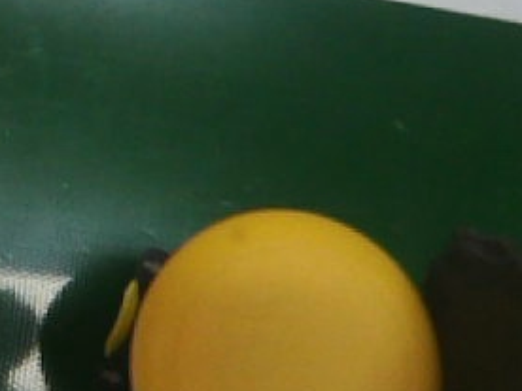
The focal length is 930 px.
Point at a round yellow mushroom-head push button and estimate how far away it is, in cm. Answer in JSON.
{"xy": [288, 369], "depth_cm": 11.1}
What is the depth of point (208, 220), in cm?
19.4
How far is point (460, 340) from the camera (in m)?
0.111
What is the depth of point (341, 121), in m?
0.204
